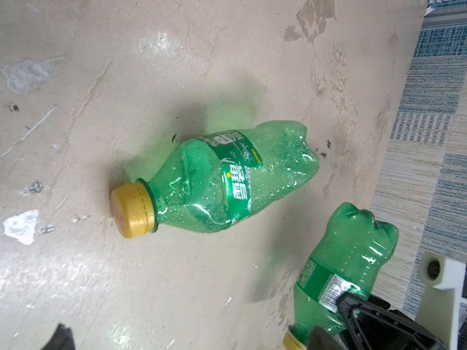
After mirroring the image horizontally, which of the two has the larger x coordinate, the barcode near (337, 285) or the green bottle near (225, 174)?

the green bottle

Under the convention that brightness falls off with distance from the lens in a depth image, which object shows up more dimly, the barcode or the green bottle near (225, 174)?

the barcode

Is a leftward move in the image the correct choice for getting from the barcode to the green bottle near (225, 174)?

yes

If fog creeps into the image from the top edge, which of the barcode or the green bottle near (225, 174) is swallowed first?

the green bottle

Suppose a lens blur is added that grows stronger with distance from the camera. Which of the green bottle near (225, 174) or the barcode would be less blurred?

the green bottle

